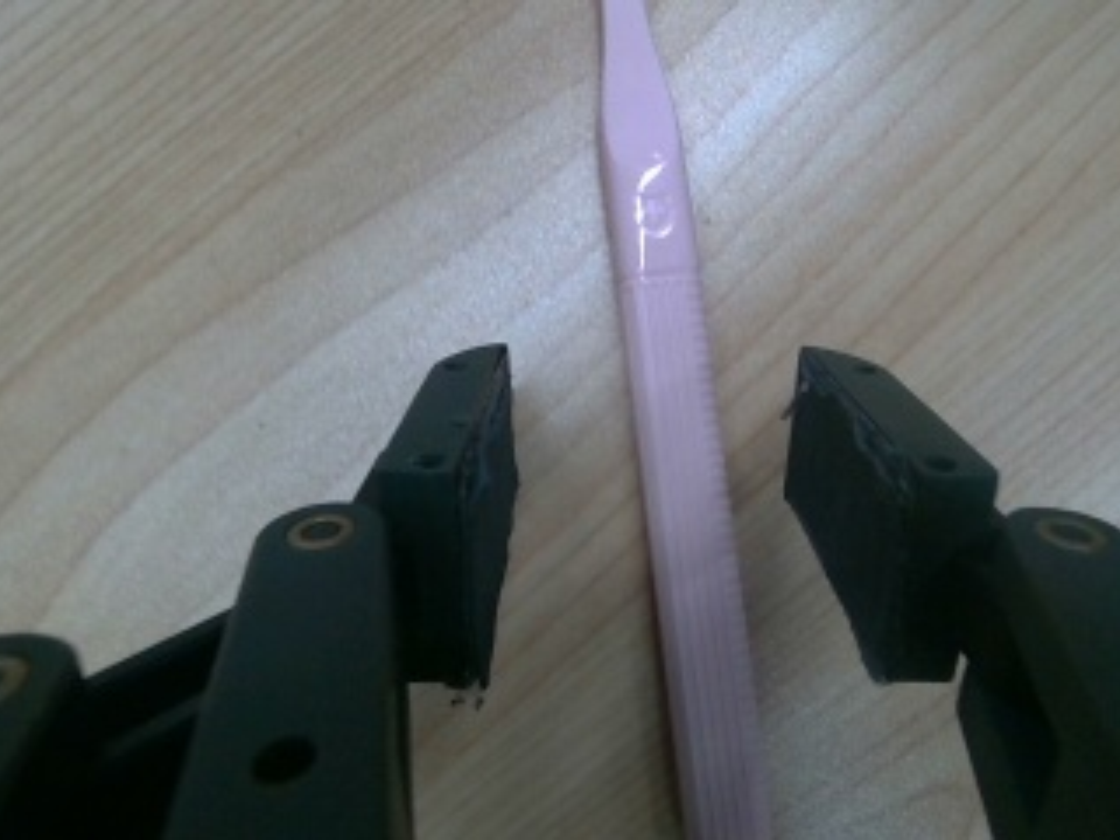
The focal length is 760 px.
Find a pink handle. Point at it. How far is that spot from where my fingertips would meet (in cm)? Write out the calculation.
Where the fingertips would meet: at (673, 433), depth ~ 11.2 cm
Pink handle: at (645, 225), depth ~ 11.8 cm
Ahead = object depth - fingertip depth = 11.8 - 11.2 = 0.6 cm
Right of the fingertips ~ -0.4 cm
Down from the fingertips ~ -3.2 cm
Straight-line distance = sqrt(ahead**2 + right**2 + down**2) = sqrt(0.6**2 + (-0.4)**2 + (-3.2)**2) = 3.3 cm
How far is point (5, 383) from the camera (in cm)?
11.6
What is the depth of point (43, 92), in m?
0.120
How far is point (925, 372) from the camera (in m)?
0.122
